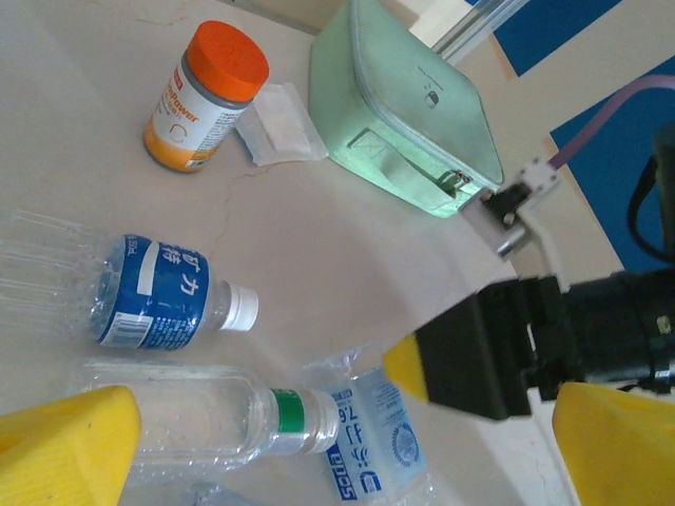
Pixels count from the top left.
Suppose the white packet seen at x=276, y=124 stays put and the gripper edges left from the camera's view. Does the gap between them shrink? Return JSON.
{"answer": "yes"}

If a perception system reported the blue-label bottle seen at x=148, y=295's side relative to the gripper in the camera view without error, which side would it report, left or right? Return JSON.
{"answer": "left"}

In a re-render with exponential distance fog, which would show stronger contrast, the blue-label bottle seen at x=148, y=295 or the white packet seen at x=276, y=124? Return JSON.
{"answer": "the blue-label bottle"}

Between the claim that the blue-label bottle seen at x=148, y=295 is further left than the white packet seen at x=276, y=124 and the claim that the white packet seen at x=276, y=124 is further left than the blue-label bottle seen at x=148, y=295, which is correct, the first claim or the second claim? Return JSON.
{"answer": "the first claim"}

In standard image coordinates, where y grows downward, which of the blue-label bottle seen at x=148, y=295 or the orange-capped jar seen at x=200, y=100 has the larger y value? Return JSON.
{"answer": "the blue-label bottle"}

